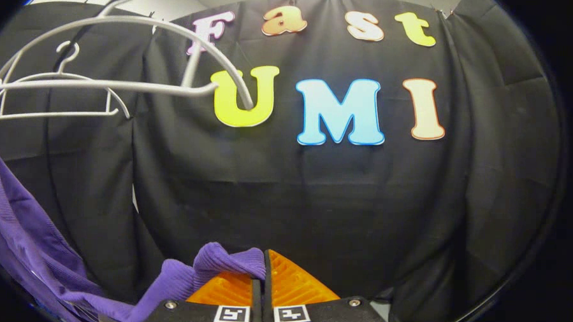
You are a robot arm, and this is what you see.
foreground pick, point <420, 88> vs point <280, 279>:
Point <280, 279>
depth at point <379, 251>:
81.6 cm
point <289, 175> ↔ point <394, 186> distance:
45.2 cm
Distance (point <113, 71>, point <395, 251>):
183.2 cm
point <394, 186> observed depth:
76.6 cm
